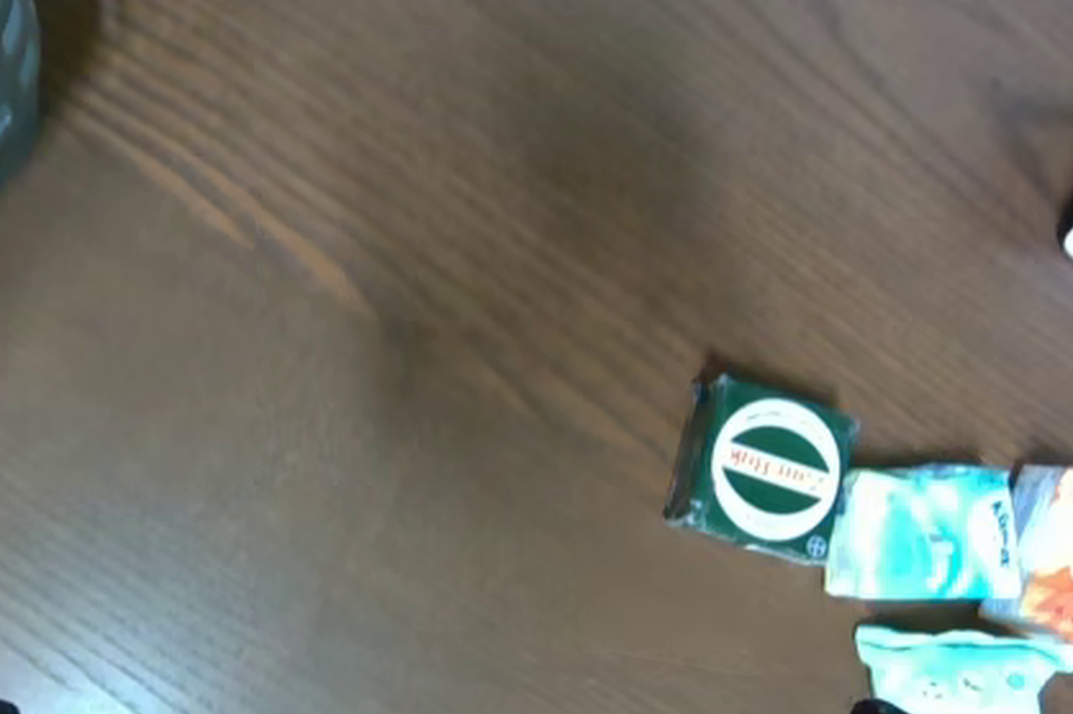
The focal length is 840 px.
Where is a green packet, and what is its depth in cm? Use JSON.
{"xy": [763, 455], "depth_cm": 33.0}
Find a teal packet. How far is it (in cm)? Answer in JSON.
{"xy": [922, 545], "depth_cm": 33.2}
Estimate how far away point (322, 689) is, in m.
0.32
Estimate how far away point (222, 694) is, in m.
0.32
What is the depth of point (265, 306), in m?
0.33
